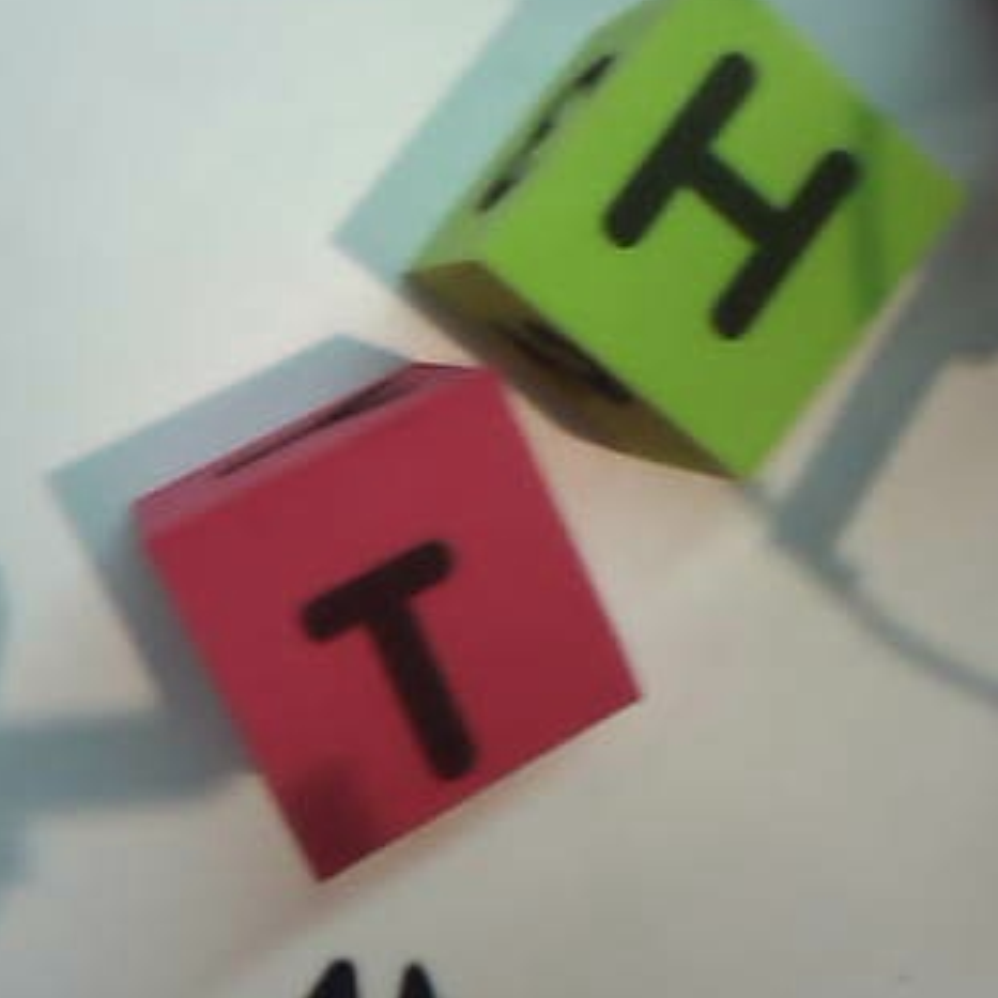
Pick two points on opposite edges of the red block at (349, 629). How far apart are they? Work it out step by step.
True size ≈ 4.8 cm
Endpoints: (224, 692), (560, 524)
Apparent size = √((560 - 224)² + (692 - 524)²) = 376 px
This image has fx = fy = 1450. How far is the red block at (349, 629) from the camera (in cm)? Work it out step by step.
Distance from the camera = focal length × true size / apparent size = 1450 × 4.8 / 376 = 18.5 cm
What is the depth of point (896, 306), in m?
0.260
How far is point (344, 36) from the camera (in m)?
0.230
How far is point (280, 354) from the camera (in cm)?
23.2
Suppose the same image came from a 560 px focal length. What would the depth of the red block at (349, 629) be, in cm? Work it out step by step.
Distance from the camera = focal length × true size / apparent size = 560 × 4.8 / 376 = 7.1 cm
